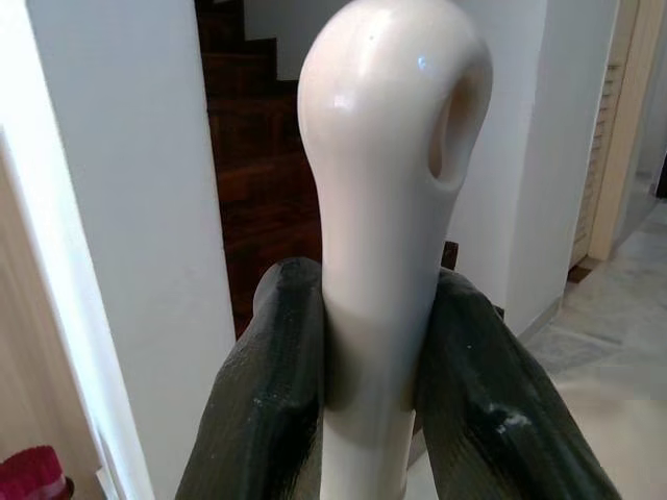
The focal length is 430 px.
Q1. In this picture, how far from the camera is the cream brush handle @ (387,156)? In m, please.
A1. ~0.059 metres.

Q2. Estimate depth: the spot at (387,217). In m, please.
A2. ~0.063 metres.

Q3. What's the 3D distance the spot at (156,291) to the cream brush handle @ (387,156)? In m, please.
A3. ~0.458 metres.

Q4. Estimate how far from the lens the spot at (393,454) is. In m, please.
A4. ~0.093 metres.

